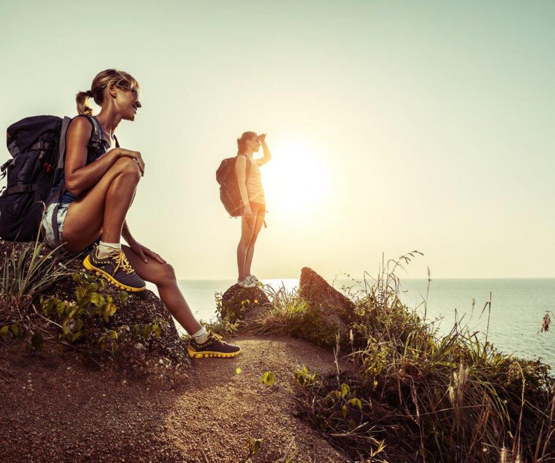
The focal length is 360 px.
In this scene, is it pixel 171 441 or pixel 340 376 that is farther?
pixel 340 376

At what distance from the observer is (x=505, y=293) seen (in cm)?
7138

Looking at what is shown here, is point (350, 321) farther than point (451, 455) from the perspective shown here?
Yes

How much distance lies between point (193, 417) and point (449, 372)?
2558 mm

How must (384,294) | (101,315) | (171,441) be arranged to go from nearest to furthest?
(171,441) < (101,315) < (384,294)

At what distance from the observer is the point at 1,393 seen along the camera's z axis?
2.05 metres

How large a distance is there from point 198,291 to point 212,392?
68.3m

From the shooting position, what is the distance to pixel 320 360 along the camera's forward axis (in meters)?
4.20

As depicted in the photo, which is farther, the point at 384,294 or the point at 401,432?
the point at 384,294

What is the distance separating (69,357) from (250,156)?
556 centimetres

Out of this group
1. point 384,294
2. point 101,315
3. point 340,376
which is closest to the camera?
point 101,315

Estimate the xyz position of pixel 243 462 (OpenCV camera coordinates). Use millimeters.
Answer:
(-202, 1372, 2119)

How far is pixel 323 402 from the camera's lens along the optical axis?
3.11m

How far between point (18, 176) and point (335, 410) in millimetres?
3336

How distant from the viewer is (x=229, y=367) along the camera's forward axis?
11.0ft

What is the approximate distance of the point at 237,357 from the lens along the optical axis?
3.64m

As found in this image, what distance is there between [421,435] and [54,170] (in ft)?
12.6

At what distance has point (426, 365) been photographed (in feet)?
12.1

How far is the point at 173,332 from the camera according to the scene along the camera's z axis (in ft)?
10.5

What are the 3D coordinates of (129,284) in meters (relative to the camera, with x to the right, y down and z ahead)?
(-1.28, 0.46, 3.07)

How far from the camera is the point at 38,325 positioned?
263 centimetres

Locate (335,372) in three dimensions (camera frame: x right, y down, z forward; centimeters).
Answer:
(62, 150, 381)

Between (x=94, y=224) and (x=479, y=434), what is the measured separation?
367cm
